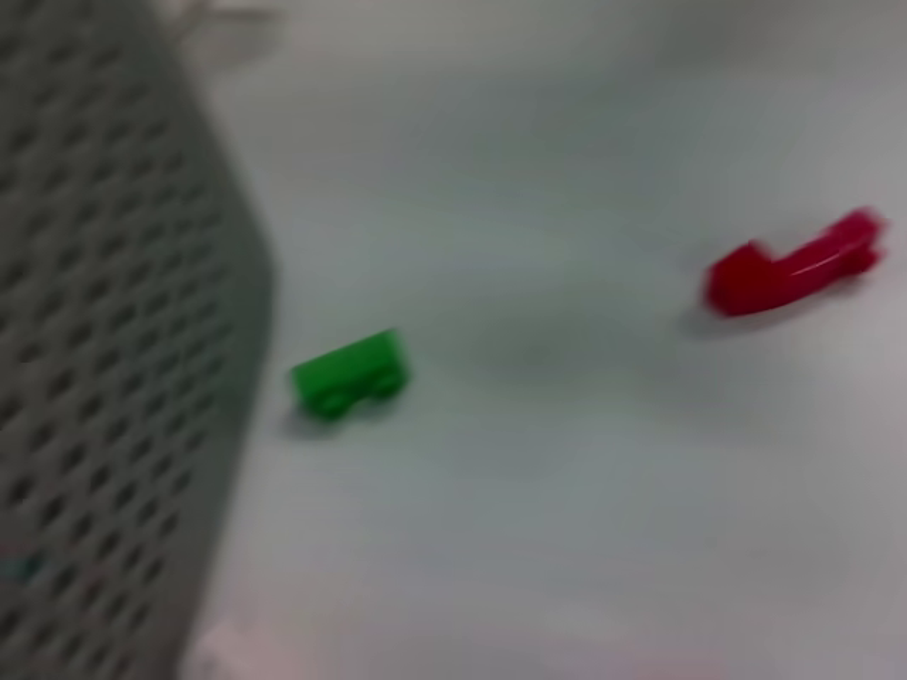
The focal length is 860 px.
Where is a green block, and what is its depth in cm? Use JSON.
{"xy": [366, 369], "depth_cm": 23.6}
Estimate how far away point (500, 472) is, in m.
0.232
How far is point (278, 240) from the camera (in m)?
0.281
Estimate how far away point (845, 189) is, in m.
0.262
